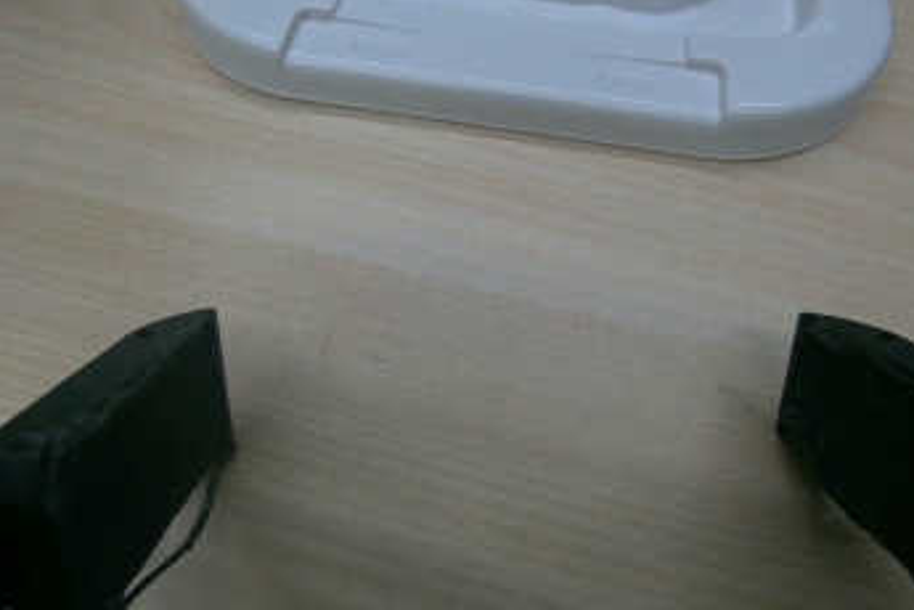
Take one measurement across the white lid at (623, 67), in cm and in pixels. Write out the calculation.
Real size ~ 14.6 cm
Edge pixels: (215, 67), (880, 67)
Size in the image = 880 - 215 = 665 px
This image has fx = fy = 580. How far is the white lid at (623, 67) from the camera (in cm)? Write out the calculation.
Distance from the camera = focal length * real size / size in the image = 580 * 14.6 / 665 = 12.7 cm
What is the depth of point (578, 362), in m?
0.10
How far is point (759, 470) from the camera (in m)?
0.09
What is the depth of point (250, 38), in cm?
12.5
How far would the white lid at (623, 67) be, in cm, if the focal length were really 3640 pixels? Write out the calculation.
Distance from the camera = focal length * real size / size in the image = 3640 * 14.6 / 665 = 79.9 cm
